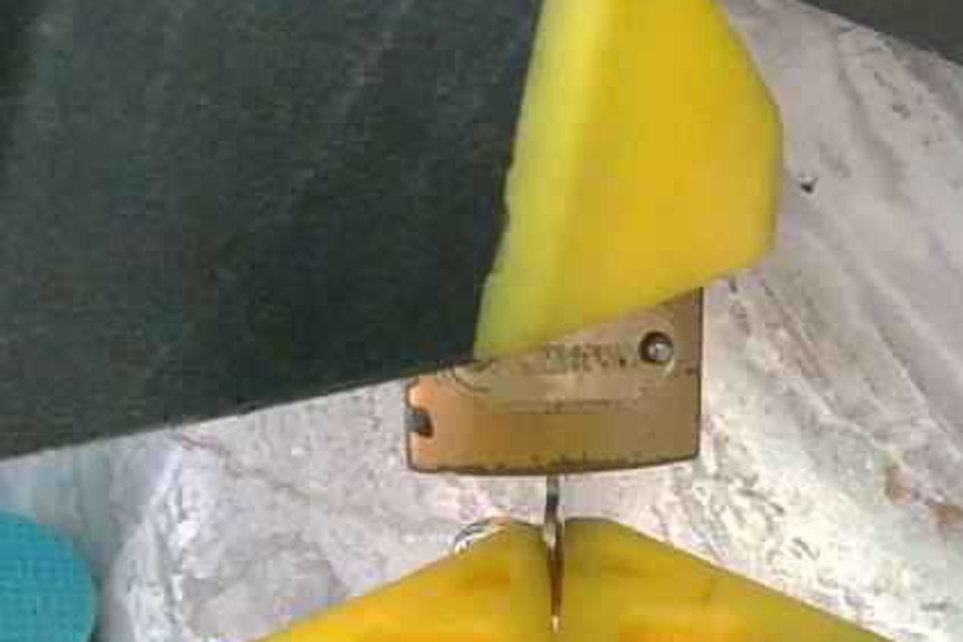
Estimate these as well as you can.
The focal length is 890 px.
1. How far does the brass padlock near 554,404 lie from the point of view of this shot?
~8.4 cm.
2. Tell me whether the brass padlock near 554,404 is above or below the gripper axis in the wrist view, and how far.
Up 2.1 cm.
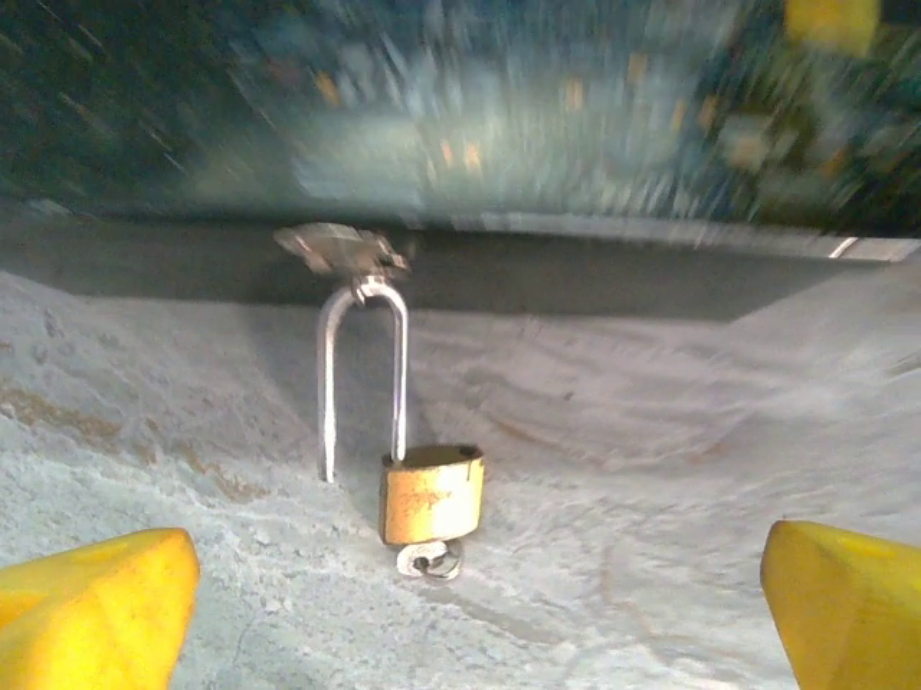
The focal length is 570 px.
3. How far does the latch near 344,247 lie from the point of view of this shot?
~11.3 cm.
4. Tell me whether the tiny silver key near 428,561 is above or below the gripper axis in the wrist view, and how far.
Down 6.6 cm.
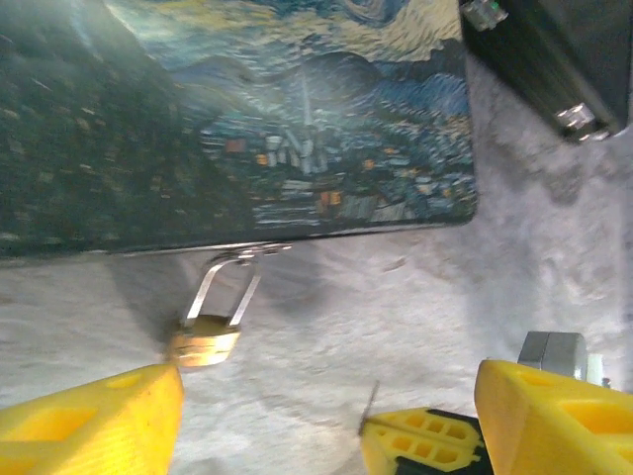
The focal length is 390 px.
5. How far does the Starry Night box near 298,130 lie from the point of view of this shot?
~13.7 cm.
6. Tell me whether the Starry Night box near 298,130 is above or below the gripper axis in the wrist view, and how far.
Up 4.7 cm.
